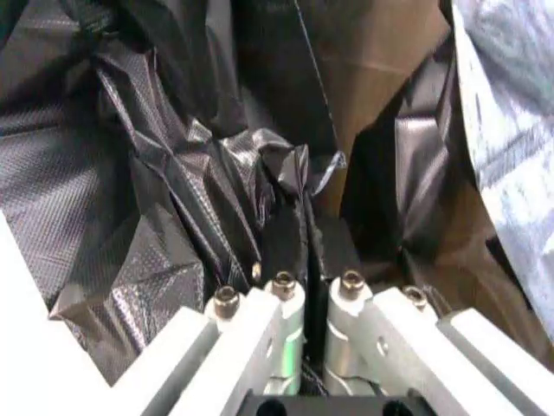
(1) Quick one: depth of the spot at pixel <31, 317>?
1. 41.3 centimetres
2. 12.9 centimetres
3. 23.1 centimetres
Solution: 3
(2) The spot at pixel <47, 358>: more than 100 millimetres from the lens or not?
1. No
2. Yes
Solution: 2
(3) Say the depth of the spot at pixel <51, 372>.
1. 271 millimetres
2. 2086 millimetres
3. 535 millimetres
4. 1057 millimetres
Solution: 1
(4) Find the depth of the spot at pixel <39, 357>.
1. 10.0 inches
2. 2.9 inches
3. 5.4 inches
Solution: 1
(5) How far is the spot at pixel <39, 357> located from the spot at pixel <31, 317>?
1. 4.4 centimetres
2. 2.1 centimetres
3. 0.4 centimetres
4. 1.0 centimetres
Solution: 1
